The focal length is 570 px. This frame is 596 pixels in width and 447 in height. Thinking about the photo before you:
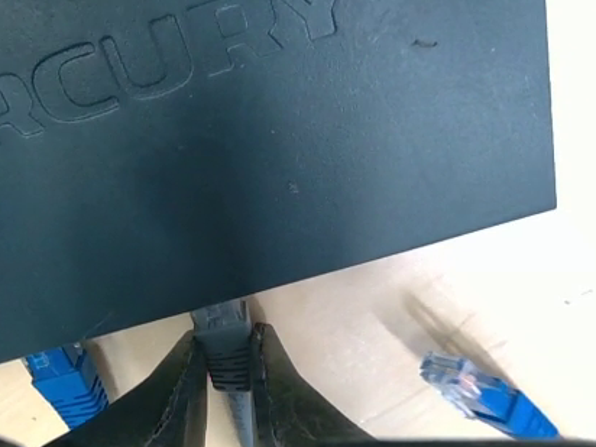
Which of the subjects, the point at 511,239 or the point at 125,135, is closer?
the point at 125,135

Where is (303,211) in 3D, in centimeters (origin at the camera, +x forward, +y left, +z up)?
(11.4, -0.1, 0.2)

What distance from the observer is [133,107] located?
103 mm

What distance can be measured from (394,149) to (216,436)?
0.096 m

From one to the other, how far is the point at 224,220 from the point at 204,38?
0.034 m

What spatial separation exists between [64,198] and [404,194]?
0.217 ft

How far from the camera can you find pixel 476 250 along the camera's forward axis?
145 mm

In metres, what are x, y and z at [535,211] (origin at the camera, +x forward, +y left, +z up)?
(0.118, -0.047, 0.002)

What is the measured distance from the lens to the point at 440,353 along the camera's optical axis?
0.142m

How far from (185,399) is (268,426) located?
0.017 metres

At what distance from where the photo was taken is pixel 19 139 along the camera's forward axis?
103 millimetres

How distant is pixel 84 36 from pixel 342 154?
5.0 centimetres

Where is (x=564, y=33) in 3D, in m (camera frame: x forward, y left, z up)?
(0.130, -0.057, 0.040)

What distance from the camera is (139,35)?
3.88 inches

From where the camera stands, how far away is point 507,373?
15.8 cm

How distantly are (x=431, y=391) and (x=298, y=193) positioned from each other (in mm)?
78

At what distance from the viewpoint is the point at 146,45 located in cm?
9.9

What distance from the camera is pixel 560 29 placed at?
13.0 cm

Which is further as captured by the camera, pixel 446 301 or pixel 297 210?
pixel 446 301

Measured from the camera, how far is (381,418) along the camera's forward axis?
160 millimetres
